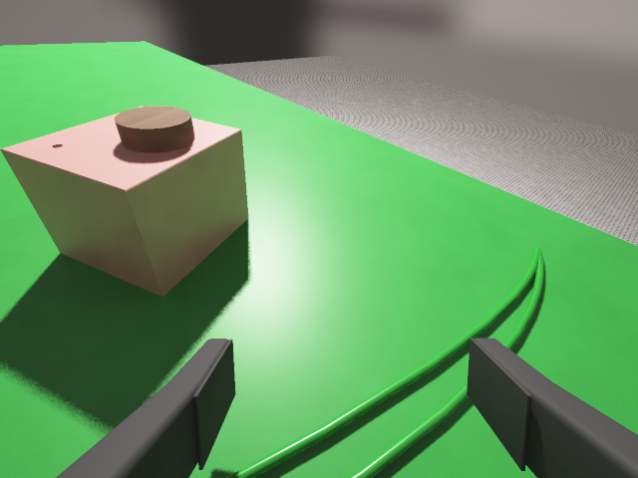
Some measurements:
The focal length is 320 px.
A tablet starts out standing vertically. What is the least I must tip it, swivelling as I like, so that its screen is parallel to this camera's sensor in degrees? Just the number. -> 38
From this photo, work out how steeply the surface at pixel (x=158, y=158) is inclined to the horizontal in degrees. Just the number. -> 0
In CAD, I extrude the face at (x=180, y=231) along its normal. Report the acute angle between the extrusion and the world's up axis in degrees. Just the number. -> 90
